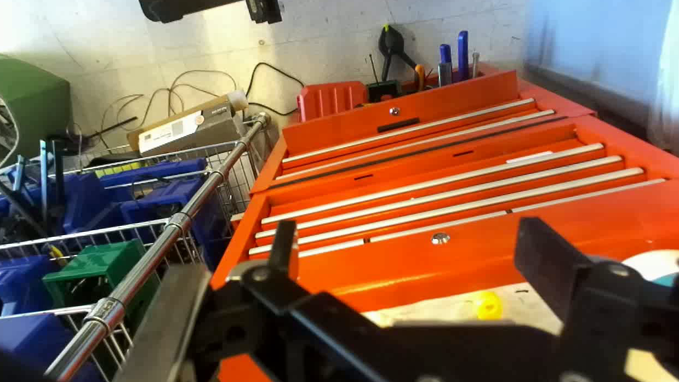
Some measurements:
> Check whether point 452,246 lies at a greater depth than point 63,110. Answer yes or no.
no
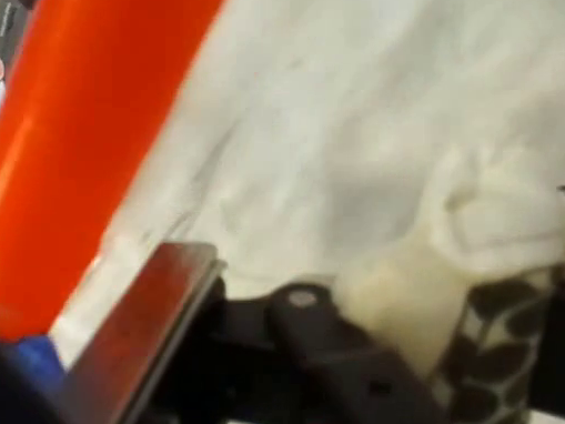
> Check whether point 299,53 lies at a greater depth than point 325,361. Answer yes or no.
yes
